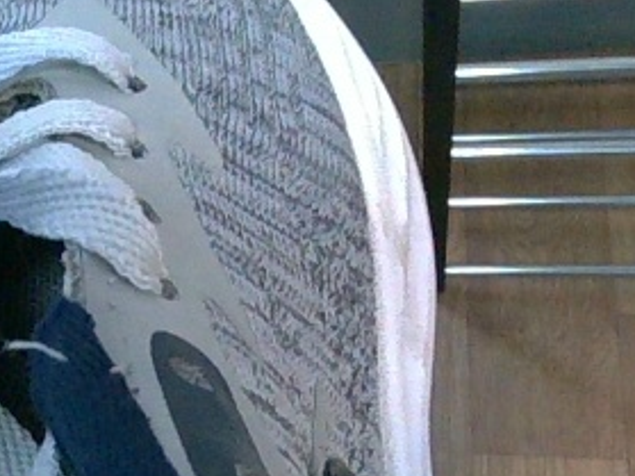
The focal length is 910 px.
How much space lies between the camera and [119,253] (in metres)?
0.077

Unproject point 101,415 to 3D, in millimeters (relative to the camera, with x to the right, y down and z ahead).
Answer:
(-16, 13, 65)

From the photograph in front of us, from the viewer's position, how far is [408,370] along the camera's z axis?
0.460ft

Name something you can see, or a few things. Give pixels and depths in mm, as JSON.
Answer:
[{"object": "grey sneaker", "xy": [167, 37], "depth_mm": 135}]

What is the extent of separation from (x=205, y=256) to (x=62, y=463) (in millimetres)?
31

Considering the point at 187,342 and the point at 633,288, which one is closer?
the point at 187,342

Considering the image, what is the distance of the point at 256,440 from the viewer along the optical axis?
0.259 feet

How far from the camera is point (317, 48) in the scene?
15.6 centimetres

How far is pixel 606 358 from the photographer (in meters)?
0.643

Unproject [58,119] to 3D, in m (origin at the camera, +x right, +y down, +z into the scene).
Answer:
(-0.027, -0.012, 0.092)

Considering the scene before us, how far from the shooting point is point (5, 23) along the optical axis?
0.136 m

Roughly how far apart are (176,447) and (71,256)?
2.0 centimetres

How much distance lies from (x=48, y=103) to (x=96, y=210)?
2.4 centimetres

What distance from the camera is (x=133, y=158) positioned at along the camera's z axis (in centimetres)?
9.4

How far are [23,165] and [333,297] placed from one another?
0.053m

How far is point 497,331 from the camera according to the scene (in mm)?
661

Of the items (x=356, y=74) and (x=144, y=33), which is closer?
(x=144, y=33)

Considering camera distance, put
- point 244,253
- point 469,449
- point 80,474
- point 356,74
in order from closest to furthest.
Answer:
point 80,474
point 244,253
point 356,74
point 469,449
